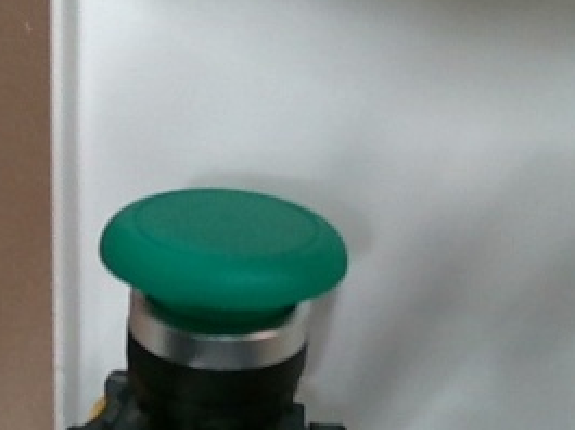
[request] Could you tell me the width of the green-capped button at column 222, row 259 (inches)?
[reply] 1.7 inches
